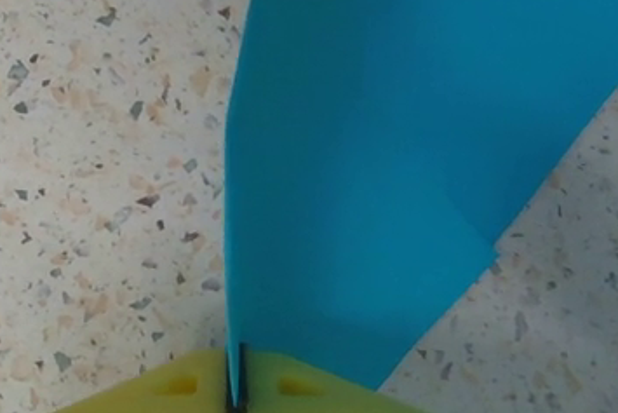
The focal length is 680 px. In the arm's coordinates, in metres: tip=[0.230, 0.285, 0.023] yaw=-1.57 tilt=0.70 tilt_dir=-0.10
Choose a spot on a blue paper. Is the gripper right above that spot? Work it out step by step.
Blue paper: at (436, 40)
Where the gripper would land: (229, 376)
Offset right in the picture ≈ 0.034 m
Offset up in the picture ≈ 0.053 m
Picture right, in the arm's axes = (cos(yaw), sin(yaw)) = (cos(-1.57), sin(-1.57)) = (0.001, -1.000)
Picture up, in the arm's axes = (-sin(yaw), cos(yaw)) = (1.000, 0.001)
Move = offset right * picture right + offset up * picture up = 0.034 * (0.001, -1.000) + 0.053 * (1.000, 0.001) = (0.053, -0.034) m
New position = tip + move = (0.230, 0.285) + (0.053, -0.034) = (0.283, 0.251) m
Length of the move = sqrt(0.053^2 + (-0.034)^2) = 0.063 m
Lined up (within 0.02 m)? 0.063 >= 0.02, so no
